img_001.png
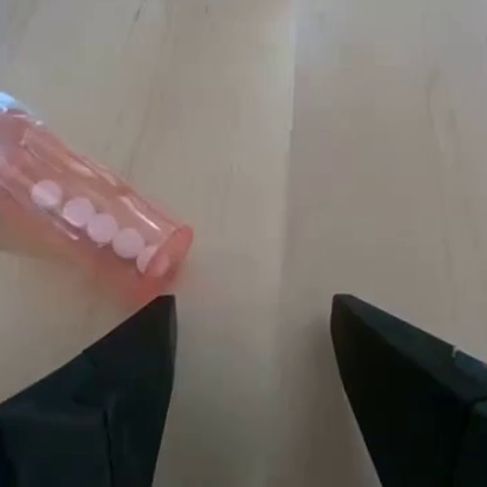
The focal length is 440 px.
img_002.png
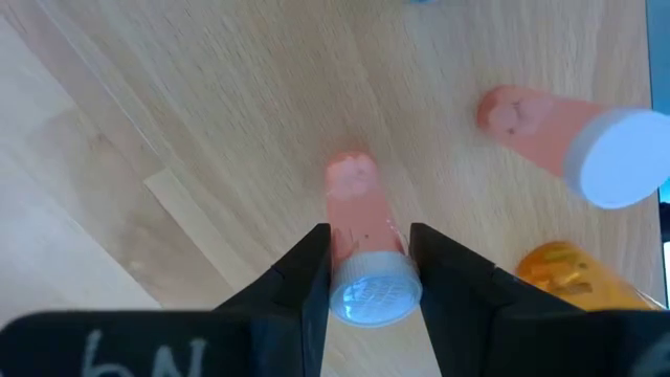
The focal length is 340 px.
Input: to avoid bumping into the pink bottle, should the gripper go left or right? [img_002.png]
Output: Left
